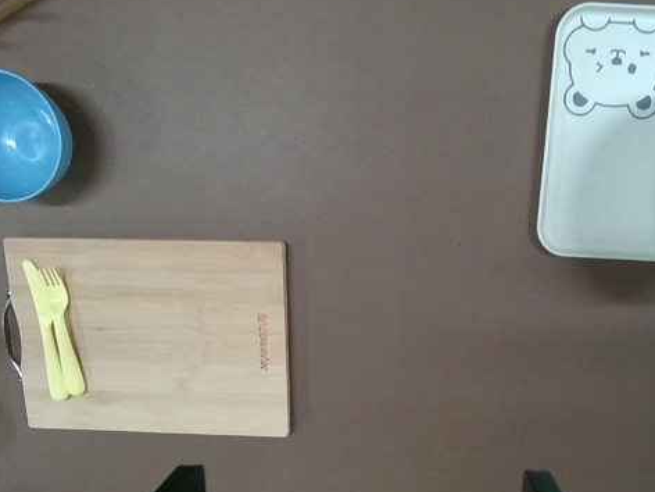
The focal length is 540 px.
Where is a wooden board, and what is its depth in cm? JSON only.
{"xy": [176, 324], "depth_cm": 63.5}
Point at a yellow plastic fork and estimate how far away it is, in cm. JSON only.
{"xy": [58, 298], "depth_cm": 62.7}
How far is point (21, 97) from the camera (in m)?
0.577
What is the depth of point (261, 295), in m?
0.625
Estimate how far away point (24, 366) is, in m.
0.653
